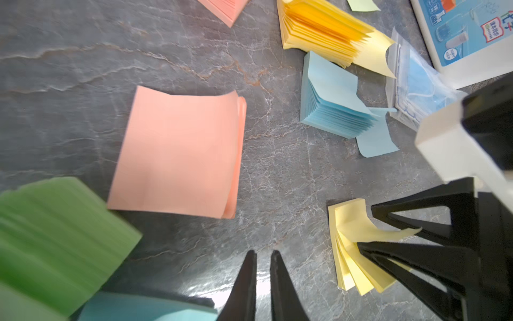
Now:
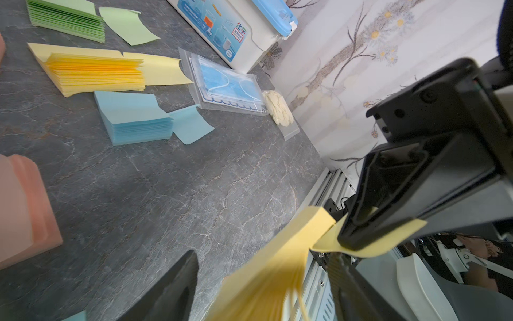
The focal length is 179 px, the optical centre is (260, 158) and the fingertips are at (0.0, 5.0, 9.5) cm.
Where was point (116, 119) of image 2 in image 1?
[322, 92]
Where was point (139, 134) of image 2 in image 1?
[329, 120]
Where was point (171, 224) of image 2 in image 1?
[316, 252]
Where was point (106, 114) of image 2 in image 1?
[313, 82]
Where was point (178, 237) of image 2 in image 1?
[316, 274]
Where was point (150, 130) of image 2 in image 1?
[342, 122]
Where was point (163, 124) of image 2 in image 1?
[359, 120]
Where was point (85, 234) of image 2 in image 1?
[246, 214]
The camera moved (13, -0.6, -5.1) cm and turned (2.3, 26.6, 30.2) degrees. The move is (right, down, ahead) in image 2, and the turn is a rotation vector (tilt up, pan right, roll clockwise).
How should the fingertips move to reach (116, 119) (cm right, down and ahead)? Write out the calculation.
Same point in image 1: (322, 92)
Lens distortion: small
Without the rotation = (322, 92) rotated by (-2.3, -26.6, -30.2) degrees = (201, 100)
Disparity in x = 201 - 116 = 85 px
Pixels from centre = 201 - 260 = -59 px
Depth = (focal length × move right - pixels from centre × move ahead) / disparity = (179 × 13 - (-59) × (-5.1)) / 85 = (2327 - 300.9) / 85 = 2026.1 / 85 = 23.8 cm
Right of the camera ≈ -19.1 cm
Down from the camera ≈ -5.0 cm
Offset = (right, down, depth) - fingertips = (-19.1, -5.0, 23.8) - (0.0, 5.0, 9.5) = (-19.1, -10.0, 14.3) cm
Between the fingers? no
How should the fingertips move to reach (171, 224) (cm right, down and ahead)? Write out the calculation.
Same point in image 1: (316, 252)
Lens distortion: small
Without the rotation = (316, 252) rotated by (-2.3, -26.6, -30.2) degrees = (274, 235)
Disparity in x = 274 - 171 = 103 px
Pixels from centre = 274 - 260 = 14 px
Depth = (focal length × move right - pixels from centre × move ahead) / disparity = (179 × 13 - 14 × (-5.1)) / 103 = (2327 - (-71.4)) / 103 = 2398.4 / 103 = 23.3 cm
Right of the camera ≈ -11.6 cm
Down from the camera ≈ 8.0 cm
Offset = (right, down, depth) - fingertips = (-11.6, 8.0, 23.3) - (0.0, 5.0, 9.5) = (-11.6, 3.0, 13.8) cm
Between the fingers? no
